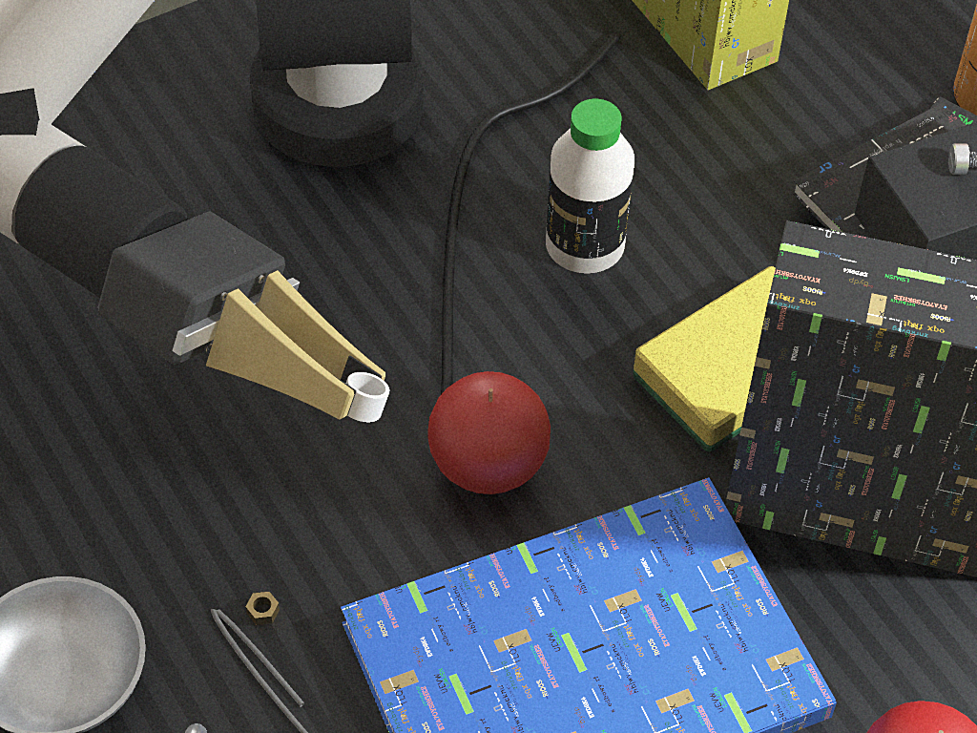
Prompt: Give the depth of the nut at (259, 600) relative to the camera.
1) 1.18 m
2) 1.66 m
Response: 1)

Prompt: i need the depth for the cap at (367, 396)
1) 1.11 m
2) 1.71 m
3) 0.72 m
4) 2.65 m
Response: 1)

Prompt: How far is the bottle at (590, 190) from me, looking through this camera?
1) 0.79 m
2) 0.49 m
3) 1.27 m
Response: 3)

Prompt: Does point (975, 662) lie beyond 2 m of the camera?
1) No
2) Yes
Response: 1)

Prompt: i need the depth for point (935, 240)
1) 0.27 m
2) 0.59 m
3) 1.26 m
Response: 3)

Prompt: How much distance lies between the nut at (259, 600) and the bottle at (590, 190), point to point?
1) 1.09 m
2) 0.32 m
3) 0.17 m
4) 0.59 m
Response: 2)

